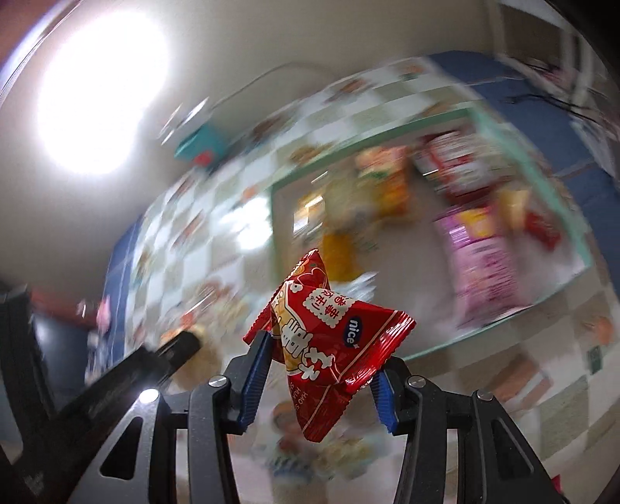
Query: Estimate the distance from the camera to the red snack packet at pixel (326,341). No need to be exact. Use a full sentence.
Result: The range from the camera to the red snack packet at pixel (326,341) is 4 inches.
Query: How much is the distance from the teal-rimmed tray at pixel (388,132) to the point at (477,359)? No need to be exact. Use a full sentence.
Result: A string stretched from the teal-rimmed tray at pixel (388,132) to the point at (477,359) would measure 10 inches.
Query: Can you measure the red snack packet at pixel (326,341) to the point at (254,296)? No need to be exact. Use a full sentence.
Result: Between the red snack packet at pixel (326,341) and the point at (254,296), the distance is 7 inches.
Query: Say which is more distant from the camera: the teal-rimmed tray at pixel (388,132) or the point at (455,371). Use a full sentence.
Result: Of the teal-rimmed tray at pixel (388,132) and the point at (455,371), the one with the larger depth is the teal-rimmed tray at pixel (388,132).
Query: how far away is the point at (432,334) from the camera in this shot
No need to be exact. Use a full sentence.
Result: From the viewpoint of this photo, the point at (432,334) is 7 inches away.
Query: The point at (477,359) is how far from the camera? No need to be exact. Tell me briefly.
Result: The camera depth at the point at (477,359) is 6 inches.
